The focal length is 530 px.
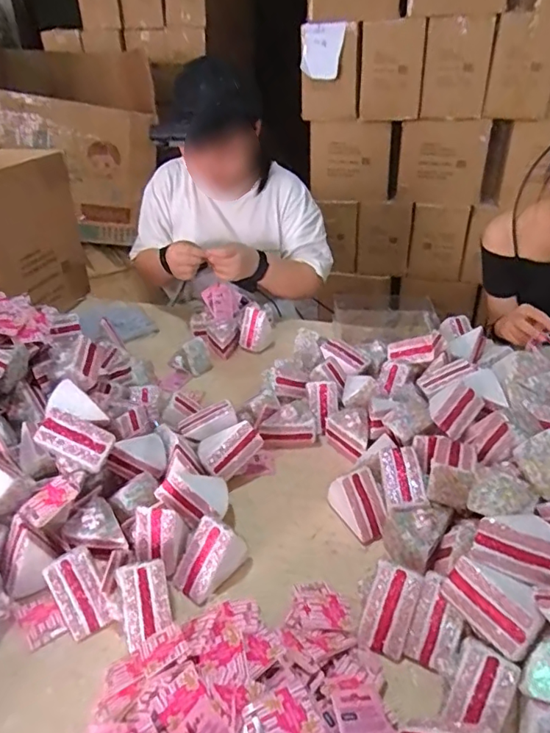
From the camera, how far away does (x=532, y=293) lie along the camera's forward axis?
4.429ft

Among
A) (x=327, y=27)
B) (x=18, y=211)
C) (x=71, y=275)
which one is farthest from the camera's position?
(x=327, y=27)

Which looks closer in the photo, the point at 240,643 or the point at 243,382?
the point at 240,643

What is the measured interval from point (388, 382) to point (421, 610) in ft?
1.579

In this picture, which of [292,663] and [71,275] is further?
[71,275]

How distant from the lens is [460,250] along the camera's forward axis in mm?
2621

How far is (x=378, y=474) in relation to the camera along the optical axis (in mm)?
767

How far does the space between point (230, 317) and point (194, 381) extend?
20.2 centimetres

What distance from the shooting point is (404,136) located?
245.6cm

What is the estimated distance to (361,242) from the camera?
9.341ft

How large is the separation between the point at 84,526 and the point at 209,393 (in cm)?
43.4

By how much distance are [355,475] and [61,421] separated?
405 mm

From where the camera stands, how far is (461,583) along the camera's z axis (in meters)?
0.549

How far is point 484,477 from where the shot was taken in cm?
62.3

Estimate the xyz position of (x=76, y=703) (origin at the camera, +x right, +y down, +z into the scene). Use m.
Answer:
(-0.204, 0.348, 0.543)

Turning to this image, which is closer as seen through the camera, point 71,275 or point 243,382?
point 243,382

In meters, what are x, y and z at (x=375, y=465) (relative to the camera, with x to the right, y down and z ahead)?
(0.147, 0.145, 0.770)

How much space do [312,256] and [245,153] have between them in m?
0.296

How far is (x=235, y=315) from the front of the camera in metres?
1.230

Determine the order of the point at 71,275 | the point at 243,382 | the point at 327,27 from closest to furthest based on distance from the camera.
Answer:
1. the point at 243,382
2. the point at 71,275
3. the point at 327,27

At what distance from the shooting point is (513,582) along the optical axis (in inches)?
20.70

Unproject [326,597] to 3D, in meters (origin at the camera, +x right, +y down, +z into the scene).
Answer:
(0.062, 0.276, 0.630)

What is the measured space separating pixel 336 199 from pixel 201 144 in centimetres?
170.1
